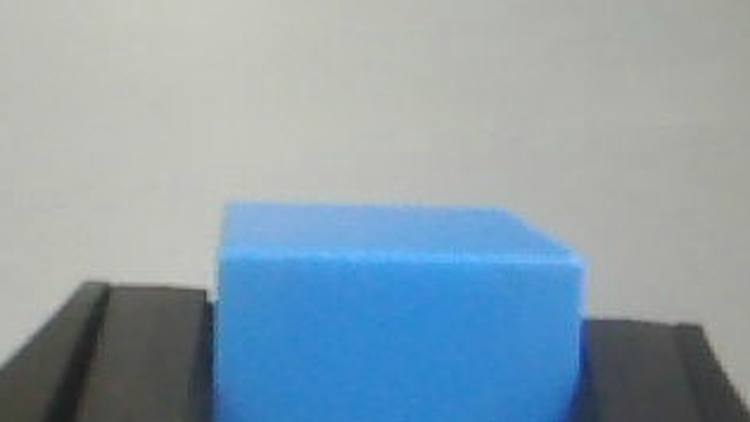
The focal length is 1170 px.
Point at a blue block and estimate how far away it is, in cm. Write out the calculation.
Position in the image: (397, 344)
Edge pixels: (217, 408), (568, 417)
Size in the image = sqrt((568 - 217)^2 + (417 - 408)^2) = 351 px
Real size: about 3.3 cm
Distance from the camera = focal length * real size / size in the image = 1170 * 3.3 / 351 = 11.0 cm
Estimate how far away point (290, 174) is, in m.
1.348
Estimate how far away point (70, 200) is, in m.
1.497
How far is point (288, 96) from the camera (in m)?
1.408
